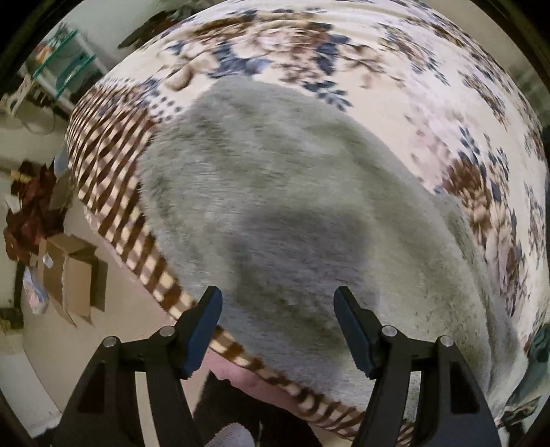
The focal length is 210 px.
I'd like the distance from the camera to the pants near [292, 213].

In this image, the depth of the pants near [292, 213] is roughly 18.0 cm.

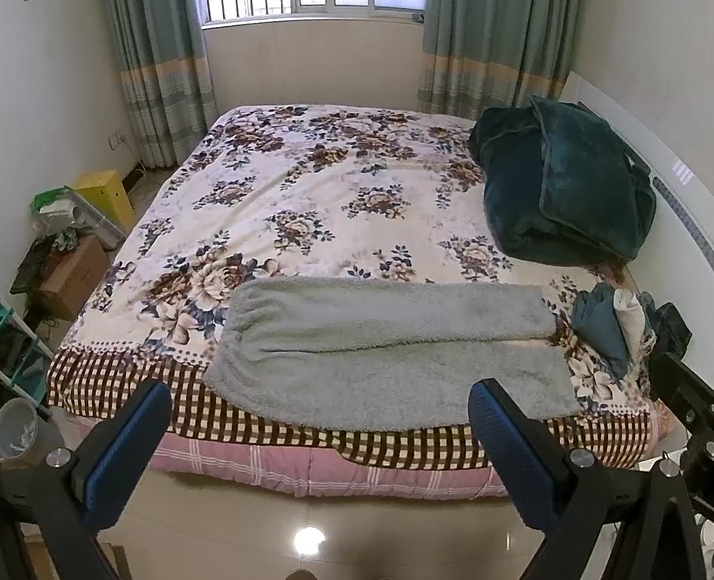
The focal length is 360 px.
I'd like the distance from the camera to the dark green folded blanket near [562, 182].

In this image, the depth of the dark green folded blanket near [562, 182] is roughly 95.2 cm.

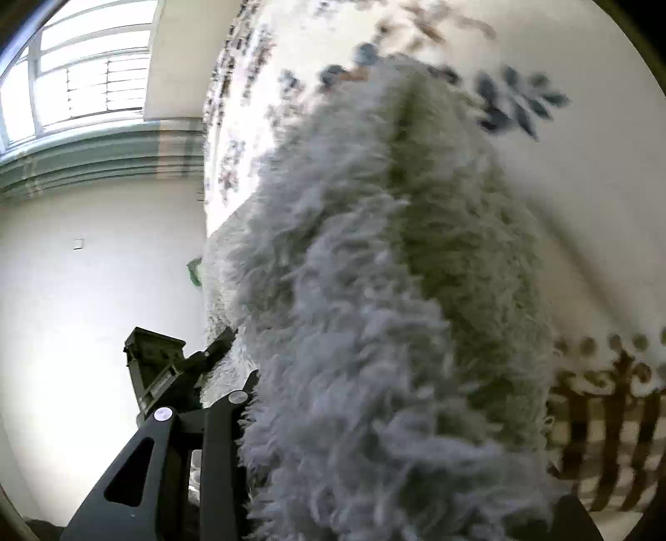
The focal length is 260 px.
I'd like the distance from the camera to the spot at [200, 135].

In this image, the depth of the spot at [200, 135] is roughly 153.6 cm.

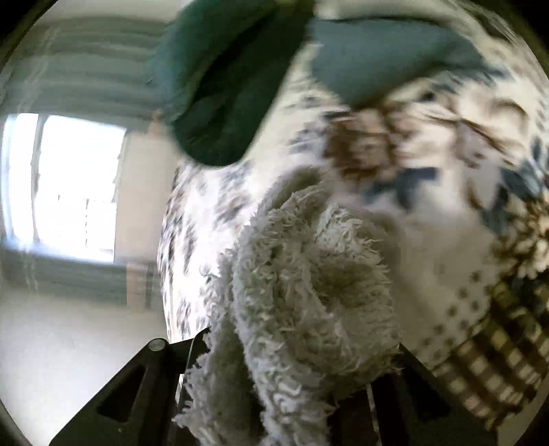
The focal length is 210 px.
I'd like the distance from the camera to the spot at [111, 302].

In this image, the depth of the spot at [111, 302] is roughly 185.9 cm.

